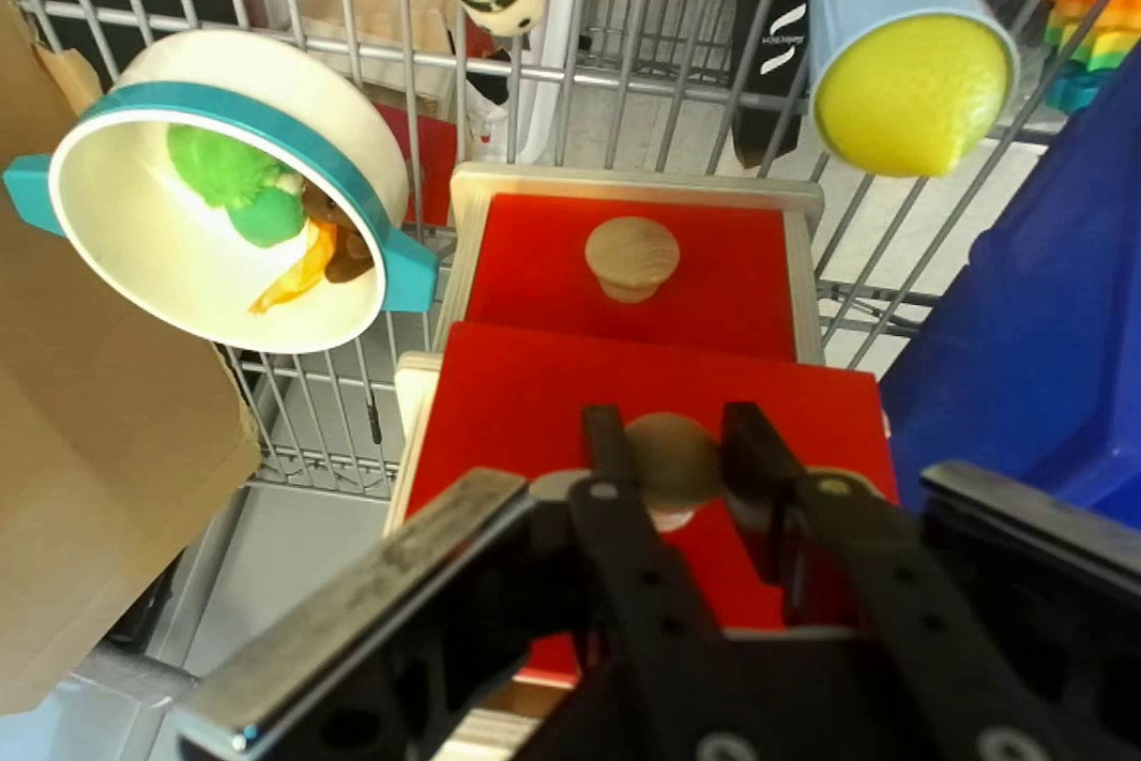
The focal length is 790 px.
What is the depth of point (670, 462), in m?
0.162
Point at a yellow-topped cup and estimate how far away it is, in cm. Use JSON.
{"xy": [912, 93], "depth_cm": 18.7}
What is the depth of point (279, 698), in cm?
8.4
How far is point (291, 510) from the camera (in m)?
1.164
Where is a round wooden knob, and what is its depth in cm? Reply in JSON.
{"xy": [672, 466], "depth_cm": 16.2}
